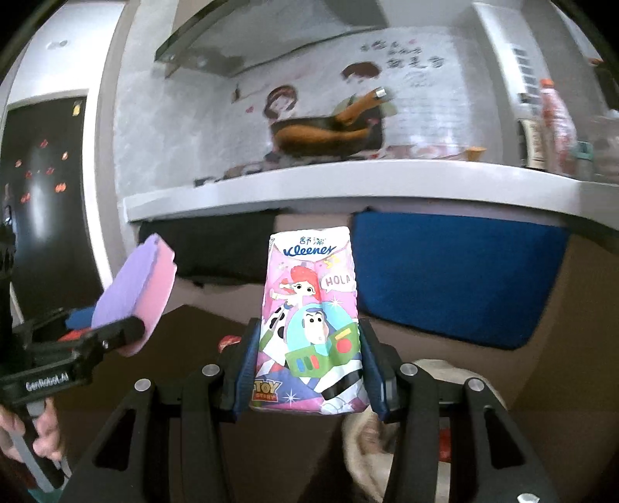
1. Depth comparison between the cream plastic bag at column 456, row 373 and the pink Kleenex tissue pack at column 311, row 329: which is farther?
The cream plastic bag
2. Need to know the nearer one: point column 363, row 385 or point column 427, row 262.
Point column 363, row 385
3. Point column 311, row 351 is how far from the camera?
9.9 cm
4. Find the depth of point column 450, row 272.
32.1 cm
